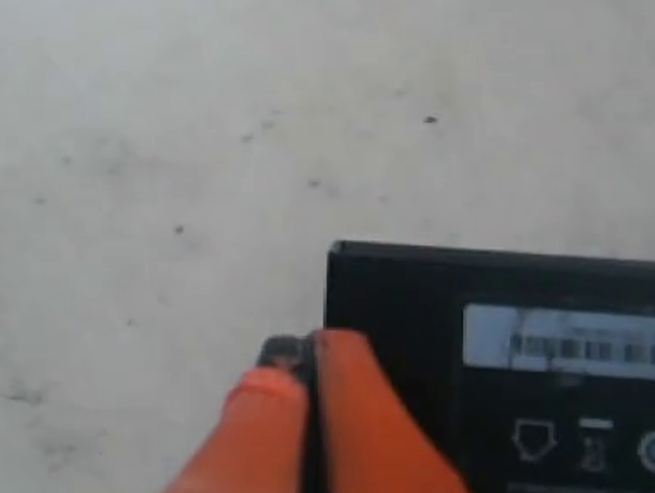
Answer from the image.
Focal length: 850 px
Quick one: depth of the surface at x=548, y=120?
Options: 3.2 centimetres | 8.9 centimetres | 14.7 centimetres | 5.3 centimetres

14.7 centimetres

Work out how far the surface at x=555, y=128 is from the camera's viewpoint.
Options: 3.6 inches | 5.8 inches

5.8 inches

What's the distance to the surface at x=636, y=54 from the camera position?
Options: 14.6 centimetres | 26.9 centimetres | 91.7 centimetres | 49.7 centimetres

14.6 centimetres

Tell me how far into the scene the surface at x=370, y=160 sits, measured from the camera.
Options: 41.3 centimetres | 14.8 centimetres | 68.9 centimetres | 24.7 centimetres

14.8 centimetres

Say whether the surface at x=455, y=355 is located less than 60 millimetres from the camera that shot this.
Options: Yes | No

No

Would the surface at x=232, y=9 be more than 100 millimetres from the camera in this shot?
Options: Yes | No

Yes

